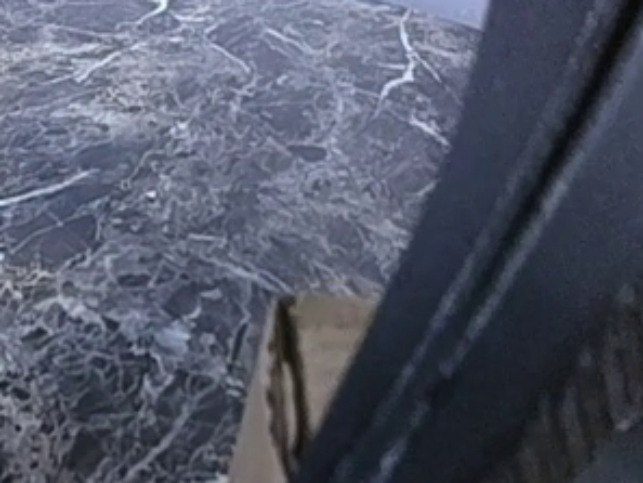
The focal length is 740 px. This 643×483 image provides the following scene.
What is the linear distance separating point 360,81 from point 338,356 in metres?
0.34

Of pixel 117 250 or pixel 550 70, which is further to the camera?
pixel 117 250

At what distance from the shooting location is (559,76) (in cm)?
4.6

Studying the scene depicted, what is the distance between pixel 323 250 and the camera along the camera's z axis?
0.26 m

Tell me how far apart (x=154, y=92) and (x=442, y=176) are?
311 mm

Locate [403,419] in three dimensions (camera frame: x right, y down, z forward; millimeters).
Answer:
(5, 11, 47)

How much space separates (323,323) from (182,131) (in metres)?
0.25

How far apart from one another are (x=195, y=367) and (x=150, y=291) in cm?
3.5

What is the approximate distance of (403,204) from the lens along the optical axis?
0.30m

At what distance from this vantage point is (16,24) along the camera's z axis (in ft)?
1.30

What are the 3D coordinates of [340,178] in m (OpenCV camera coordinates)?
(0.008, -0.026, 0.305)

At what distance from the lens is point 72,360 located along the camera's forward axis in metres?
0.19

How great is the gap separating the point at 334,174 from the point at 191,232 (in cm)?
7.7

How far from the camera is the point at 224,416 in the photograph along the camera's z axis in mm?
187

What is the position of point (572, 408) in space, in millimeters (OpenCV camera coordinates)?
(15, 9, 42)

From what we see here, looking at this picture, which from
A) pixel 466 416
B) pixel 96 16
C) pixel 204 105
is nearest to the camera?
pixel 466 416

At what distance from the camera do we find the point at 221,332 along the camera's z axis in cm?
21.4

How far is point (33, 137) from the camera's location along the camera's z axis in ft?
0.95

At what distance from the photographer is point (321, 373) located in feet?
0.25

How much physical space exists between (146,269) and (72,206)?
0.04m

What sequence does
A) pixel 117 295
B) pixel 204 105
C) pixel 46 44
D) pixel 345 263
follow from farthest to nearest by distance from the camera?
1. pixel 46 44
2. pixel 204 105
3. pixel 345 263
4. pixel 117 295

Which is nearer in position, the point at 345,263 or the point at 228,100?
the point at 345,263

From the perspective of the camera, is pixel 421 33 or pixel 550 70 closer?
pixel 550 70
